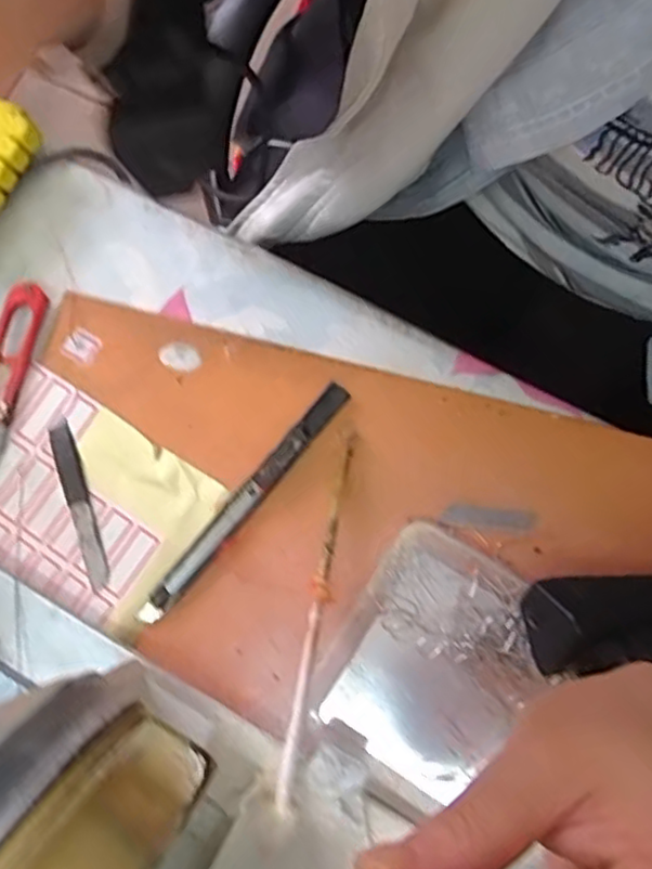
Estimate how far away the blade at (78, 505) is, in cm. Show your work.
Opposite edges: (57, 424), (103, 589)
Physical size parallel to the image plane: about 7.8 cm
Size in pixels = sqrt((103 - 57)^2 + (589 - 424)^2) = 171 px
Focal length: about 700 px
Distance from the camera = focal length * physical size / size in pixels = 700 * 7.8 / 171 = 31.9 cm
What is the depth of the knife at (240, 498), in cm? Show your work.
Opposite edges: (342, 387), (141, 622)
Physical size parallel to the image plane: about 13.9 cm
Size in pixels = sqrt((342 - 141)^2 + (622 - 387)^2) = 309 px
Distance from the camera = focal length * physical size / size in pixels = 700 * 13.9 / 309 = 31.5 cm
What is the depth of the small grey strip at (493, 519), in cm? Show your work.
Opposite edges: (441, 513), (536, 523)
Physical size parallel to the image plane: about 4.2 cm
Size in pixels = sqrt((536 - 441)^2 + (523 - 513)^2) = 96 px
Distance from the camera = focal length * physical size / size in pixels = 700 * 4.2 / 96 = 30.6 cm
